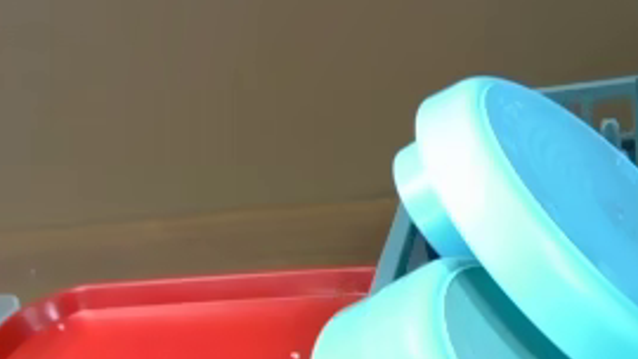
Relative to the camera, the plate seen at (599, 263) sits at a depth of 25cm.
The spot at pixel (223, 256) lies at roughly 62cm from the camera.
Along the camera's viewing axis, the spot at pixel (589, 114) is 50cm out.
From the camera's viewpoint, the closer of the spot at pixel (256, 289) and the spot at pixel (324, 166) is the spot at pixel (256, 289).
